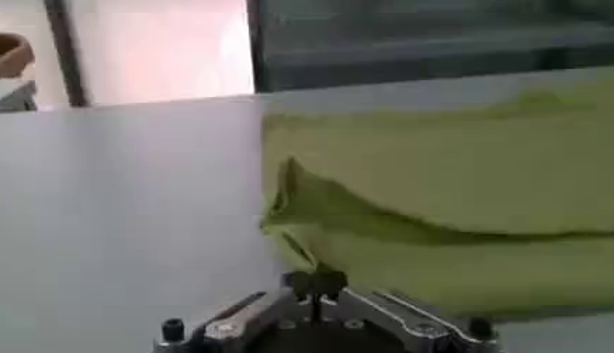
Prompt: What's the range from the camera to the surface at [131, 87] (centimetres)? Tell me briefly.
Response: Roughly 168.7 centimetres from the viewpoint.

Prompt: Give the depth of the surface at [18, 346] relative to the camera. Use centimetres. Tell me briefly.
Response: Maybe 21.7 centimetres.

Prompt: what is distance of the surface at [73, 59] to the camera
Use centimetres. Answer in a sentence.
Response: The surface at [73, 59] sits about 161.7 centimetres away.

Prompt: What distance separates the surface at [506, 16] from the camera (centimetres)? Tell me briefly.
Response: Maybe 134.9 centimetres.

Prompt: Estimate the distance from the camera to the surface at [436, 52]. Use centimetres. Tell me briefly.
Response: Roughly 111.6 centimetres.

